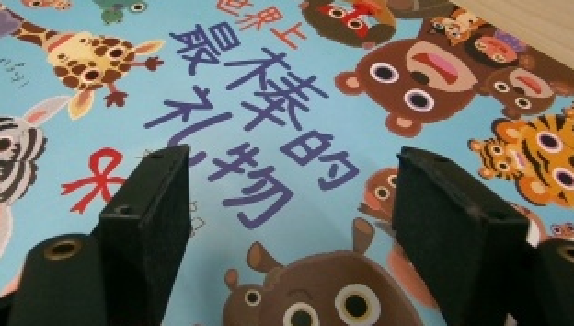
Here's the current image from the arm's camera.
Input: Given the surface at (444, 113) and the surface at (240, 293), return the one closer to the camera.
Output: surface at (240, 293)
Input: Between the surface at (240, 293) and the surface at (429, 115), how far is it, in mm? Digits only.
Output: 95
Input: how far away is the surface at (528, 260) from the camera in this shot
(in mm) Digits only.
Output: 65
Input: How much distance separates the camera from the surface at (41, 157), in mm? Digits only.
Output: 128
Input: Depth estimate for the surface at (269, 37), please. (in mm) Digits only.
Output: 171
